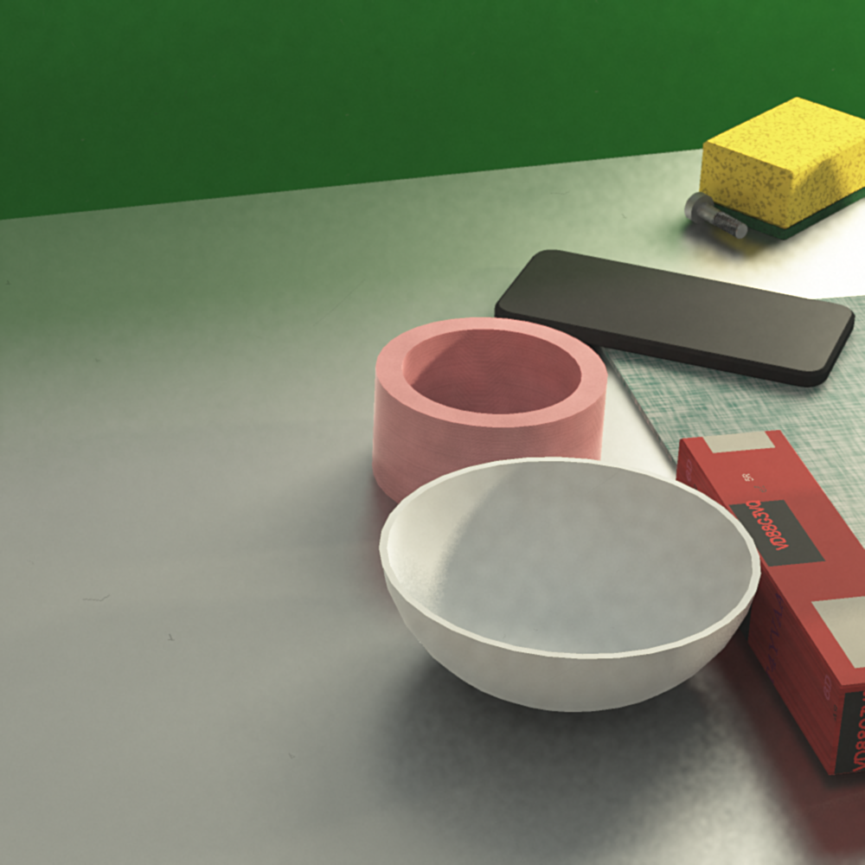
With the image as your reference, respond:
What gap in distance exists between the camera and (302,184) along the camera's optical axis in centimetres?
162.6

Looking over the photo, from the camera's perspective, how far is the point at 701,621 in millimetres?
1109

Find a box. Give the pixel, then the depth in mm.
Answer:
(795, 584), 1089 mm

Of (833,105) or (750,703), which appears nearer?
(750,703)

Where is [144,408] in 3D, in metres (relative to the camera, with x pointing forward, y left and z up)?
(1.273, 0.127, 0.010)

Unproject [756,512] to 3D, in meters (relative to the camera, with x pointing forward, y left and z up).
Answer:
(1.134, -0.127, -0.031)

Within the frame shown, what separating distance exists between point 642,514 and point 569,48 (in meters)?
0.553

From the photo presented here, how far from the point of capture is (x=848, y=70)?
1.707 meters

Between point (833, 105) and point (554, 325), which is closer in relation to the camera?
point (554, 325)

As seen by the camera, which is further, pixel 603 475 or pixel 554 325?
pixel 554 325

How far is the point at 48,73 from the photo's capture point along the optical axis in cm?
154.4

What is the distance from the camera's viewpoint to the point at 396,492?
121.0cm

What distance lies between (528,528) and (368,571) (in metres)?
0.067

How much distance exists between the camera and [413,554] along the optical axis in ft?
3.665

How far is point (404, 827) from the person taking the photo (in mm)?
1017

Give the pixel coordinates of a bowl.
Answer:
[568,579]

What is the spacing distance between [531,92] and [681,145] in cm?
10.5

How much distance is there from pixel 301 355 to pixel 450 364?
97 mm

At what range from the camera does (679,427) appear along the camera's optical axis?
1.272m
